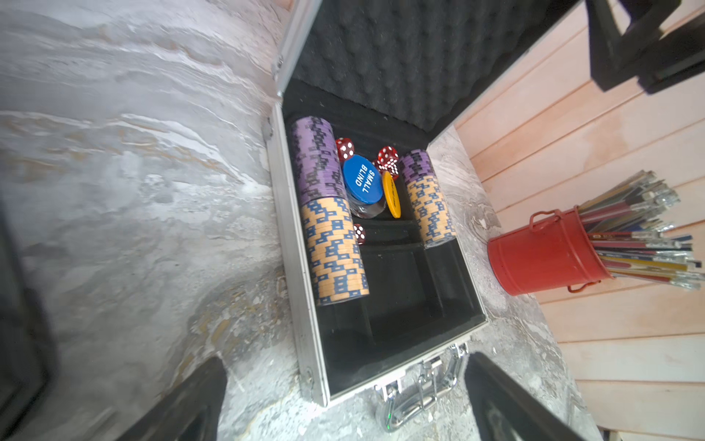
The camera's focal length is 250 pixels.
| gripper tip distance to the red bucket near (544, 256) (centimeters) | 34.7 |
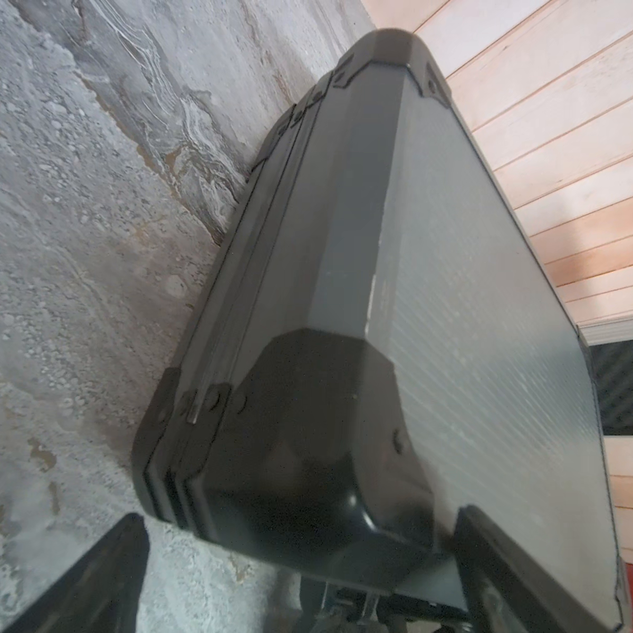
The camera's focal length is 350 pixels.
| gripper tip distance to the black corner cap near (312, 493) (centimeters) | 3.0 |
